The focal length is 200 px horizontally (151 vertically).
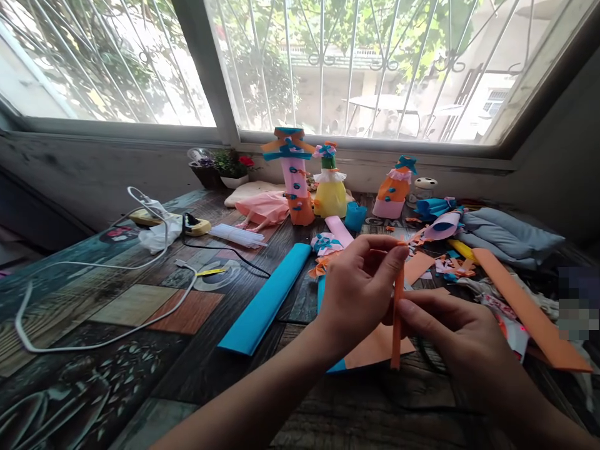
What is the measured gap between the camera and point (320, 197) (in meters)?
0.544

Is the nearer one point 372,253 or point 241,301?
point 372,253

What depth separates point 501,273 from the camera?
0.301 meters

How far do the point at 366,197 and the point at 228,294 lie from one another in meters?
0.581

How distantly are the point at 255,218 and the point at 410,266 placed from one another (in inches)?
17.02

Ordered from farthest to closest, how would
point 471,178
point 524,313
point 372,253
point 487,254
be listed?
point 471,178, point 487,254, point 524,313, point 372,253

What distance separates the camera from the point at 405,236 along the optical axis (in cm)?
46.9

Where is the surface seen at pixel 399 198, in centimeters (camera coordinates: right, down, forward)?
(27.9, -9.8, 50.4)

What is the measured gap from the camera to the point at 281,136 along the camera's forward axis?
14.96 inches

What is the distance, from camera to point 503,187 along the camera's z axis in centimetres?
56.3

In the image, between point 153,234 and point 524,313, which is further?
point 153,234

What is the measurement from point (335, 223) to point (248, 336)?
35.4 cm

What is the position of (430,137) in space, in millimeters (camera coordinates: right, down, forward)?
(2279, -2075, 3042)

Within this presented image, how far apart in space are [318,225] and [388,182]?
24.7 centimetres

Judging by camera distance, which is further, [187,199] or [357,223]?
[187,199]

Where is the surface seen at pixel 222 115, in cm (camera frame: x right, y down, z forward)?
(-24.1, -47.1, 68.3)

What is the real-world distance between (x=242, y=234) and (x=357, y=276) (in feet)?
1.266

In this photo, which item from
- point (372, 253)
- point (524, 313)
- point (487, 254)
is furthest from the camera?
point (487, 254)

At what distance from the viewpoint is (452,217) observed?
0.409 m

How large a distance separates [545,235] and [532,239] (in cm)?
3.4

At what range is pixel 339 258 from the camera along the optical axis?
15.4 cm

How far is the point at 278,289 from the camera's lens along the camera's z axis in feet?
1.126

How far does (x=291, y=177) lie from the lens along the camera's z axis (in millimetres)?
443
